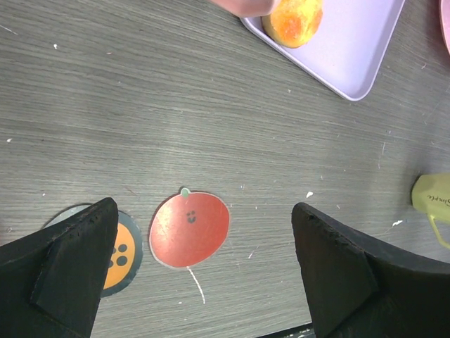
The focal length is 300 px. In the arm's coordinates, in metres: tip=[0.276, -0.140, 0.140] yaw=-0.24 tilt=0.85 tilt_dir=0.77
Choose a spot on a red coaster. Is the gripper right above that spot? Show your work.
Red coaster: pixel (189, 229)
Spot straight below the gripper: (127, 168)
Error right in the picture ≈ 0.058 m
Error up in the picture ≈ -0.066 m
Picture right, in the arm's axes = (cos(yaw), sin(yaw)) = (cos(-0.24), sin(-0.24)) = (0.971, -0.238)
Picture up, in the arm's axes = (-sin(yaw), cos(yaw)) = (0.238, 0.971)
Move = error right * picture right + error up * picture up = 0.058 * (0.971, -0.238) + (-0.066) * (0.238, 0.971) = (0.041, -0.078) m
Goal = tip + move = (0.276, -0.140) + (0.041, -0.078) = (0.317, -0.218) m
Distance to move = sqrt(0.041^2 + (-0.078)^2) = 0.088 m
Lined up (within 0.02 m)? 0.088 >= 0.02, so no
